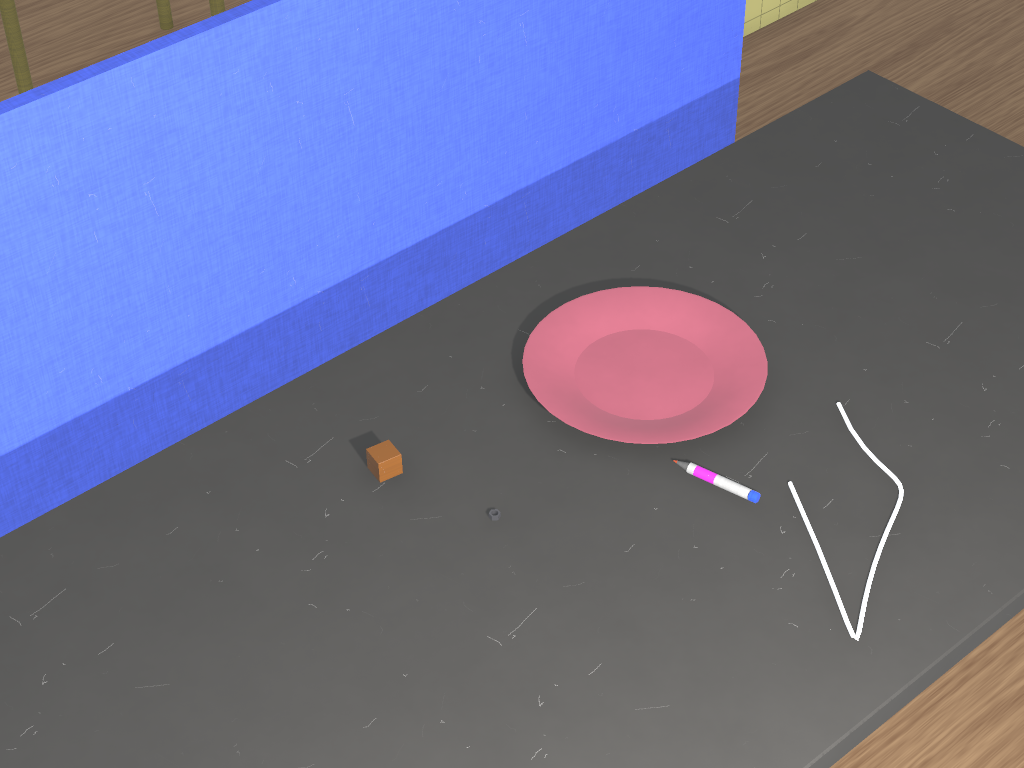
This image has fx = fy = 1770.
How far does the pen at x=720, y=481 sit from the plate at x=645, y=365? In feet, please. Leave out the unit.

0.6

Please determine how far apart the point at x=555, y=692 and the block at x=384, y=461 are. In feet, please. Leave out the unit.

1.0

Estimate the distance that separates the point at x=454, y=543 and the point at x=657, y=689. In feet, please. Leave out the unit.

0.8

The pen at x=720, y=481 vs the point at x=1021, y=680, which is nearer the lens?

pen at x=720, y=481

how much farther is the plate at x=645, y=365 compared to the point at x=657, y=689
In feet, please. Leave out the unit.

1.0

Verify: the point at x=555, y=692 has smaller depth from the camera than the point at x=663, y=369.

Yes.

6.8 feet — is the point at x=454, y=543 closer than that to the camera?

Yes.

